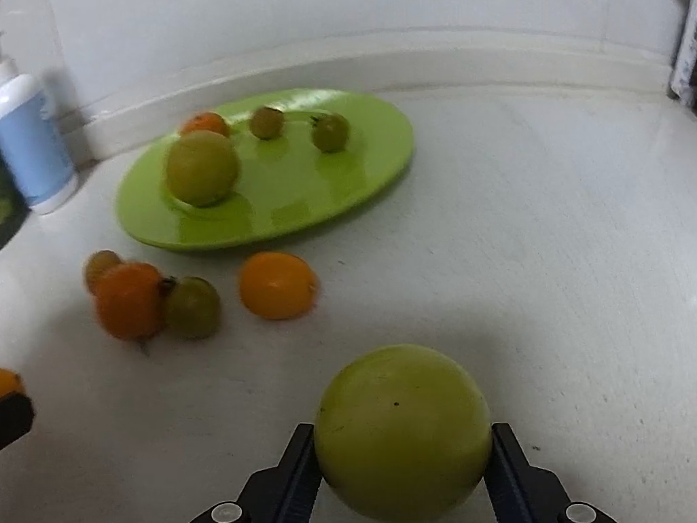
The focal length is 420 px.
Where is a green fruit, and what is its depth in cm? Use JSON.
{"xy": [402, 430], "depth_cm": 9.3}
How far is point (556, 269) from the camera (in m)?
0.22
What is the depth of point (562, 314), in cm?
19.8
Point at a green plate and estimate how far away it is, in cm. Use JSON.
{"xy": [289, 189], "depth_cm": 26.1}
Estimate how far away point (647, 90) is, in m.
0.43
